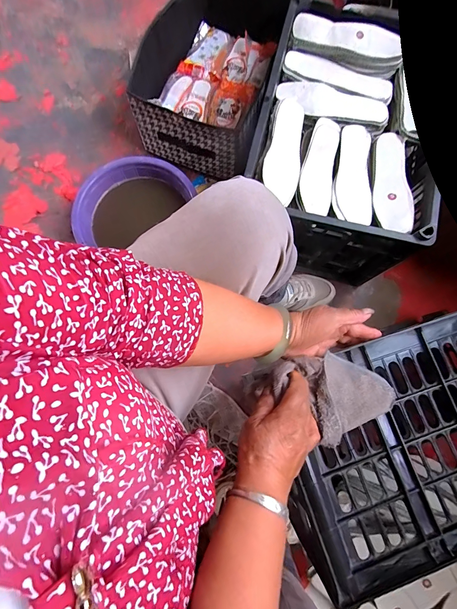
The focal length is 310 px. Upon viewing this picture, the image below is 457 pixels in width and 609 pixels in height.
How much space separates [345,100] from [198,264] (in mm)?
566

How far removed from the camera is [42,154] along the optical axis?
88.5cm

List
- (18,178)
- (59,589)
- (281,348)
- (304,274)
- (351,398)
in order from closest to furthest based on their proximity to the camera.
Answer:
(59,589)
(281,348)
(351,398)
(304,274)
(18,178)

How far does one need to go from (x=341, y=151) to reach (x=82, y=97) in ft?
2.529

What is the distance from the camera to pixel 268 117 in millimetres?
588

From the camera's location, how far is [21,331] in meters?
0.166

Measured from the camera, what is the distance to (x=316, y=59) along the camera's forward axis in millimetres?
645

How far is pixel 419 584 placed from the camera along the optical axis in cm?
58.0

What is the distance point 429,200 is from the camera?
560 millimetres

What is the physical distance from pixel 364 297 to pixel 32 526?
2.610ft

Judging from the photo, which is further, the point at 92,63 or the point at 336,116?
the point at 92,63

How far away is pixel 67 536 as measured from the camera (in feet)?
0.459

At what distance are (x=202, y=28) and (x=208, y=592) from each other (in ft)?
3.824

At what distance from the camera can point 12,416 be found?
14.0 centimetres

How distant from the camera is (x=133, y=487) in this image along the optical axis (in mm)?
188

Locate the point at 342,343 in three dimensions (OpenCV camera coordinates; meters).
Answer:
(0.162, 0.055, 0.434)

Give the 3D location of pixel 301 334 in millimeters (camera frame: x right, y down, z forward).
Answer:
(87, 35, 362)

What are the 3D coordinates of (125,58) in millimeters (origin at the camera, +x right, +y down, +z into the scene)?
(-313, -751, 931)

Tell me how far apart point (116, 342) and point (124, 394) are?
49mm

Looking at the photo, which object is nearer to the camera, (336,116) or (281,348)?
(281,348)

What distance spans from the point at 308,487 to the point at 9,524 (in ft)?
1.102

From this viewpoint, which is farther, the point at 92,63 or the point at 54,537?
the point at 92,63

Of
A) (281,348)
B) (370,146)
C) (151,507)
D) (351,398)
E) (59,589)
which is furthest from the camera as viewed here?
(370,146)
